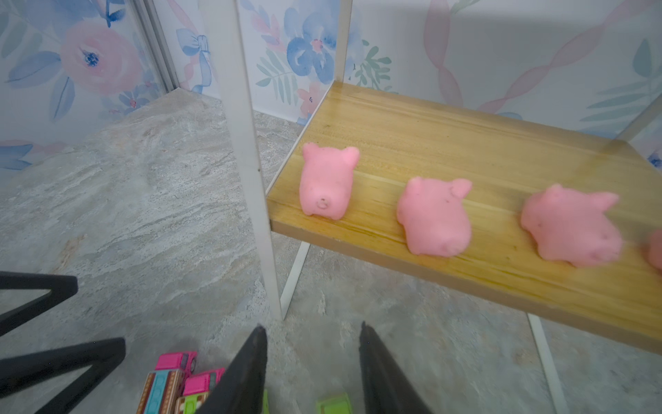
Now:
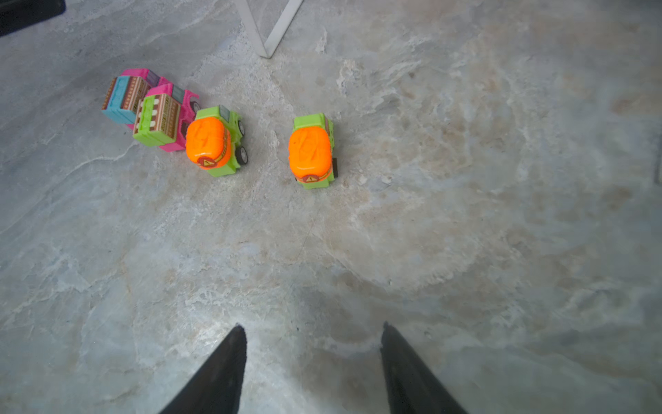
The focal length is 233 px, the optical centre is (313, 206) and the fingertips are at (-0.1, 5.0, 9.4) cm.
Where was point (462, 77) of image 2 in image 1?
[423, 337]
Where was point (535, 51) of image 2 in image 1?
[459, 315]
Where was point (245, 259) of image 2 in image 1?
out of view
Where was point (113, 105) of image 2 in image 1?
[150, 411]
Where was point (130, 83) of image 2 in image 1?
[168, 380]
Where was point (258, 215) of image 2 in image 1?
out of view
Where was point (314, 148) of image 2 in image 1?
out of view
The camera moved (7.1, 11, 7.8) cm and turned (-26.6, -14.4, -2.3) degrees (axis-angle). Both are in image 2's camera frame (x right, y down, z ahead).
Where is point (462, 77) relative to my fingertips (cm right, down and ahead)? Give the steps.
Same point in image 1: (423, 337)
Lens distortion: small, but non-square pixels can throw off triangulation
Estimated depth: about 17.3 cm
Right of the camera: about 11.1 cm
Down from the camera: about -9.0 cm
From the fingertips = (right, down, depth) - fingertips = (11.1, -9.0, 17.3) - (-0.1, 5.0, 9.4) = (11.2, -14.0, 7.9) cm
Would the fingertips close on that exact spot? no
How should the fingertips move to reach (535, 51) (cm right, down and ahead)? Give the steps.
Same point in image 1: (459, 315)
Lens distortion: small, but non-square pixels can throw off triangulation
Estimated depth: about 17.1 cm
Right of the camera: about 16.4 cm
Down from the camera: about -10.6 cm
From the fingertips = (right, down, depth) - fingertips = (16.4, -10.6, 17.1) - (-0.1, 5.0, 9.4) = (16.5, -15.6, 7.7) cm
Would the fingertips close on that exact spot? no
